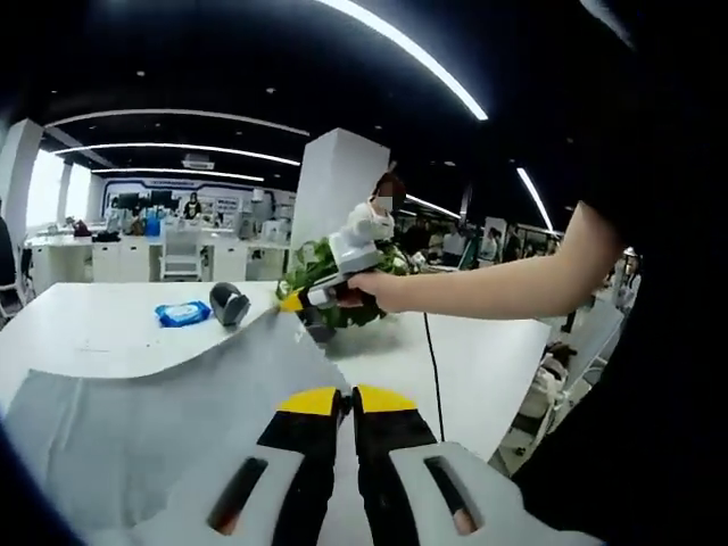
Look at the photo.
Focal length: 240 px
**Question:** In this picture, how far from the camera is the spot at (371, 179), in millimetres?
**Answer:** 3650

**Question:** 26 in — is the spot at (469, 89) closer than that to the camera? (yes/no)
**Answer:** No.

